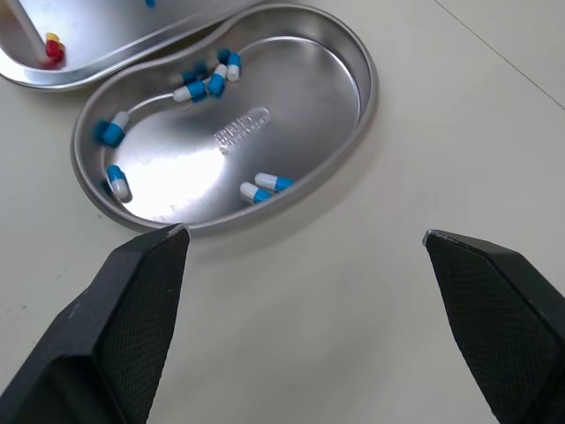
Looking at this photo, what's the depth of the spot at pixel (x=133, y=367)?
Maybe 6.3 centimeters.
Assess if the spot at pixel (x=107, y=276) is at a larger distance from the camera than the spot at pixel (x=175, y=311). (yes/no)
no
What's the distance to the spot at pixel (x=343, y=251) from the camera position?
The depth is 18.3 centimeters.
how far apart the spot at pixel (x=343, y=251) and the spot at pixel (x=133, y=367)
Roughly 13.4 centimeters.
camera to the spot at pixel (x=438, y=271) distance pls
I'd estimate 9.6 centimeters.
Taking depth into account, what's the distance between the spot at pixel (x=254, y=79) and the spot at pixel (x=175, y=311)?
approx 17.5 centimeters
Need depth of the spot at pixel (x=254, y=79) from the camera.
It's roughly 22.1 centimeters from the lens.
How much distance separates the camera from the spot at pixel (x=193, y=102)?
The spot at pixel (x=193, y=102) sits about 21.4 centimeters away.
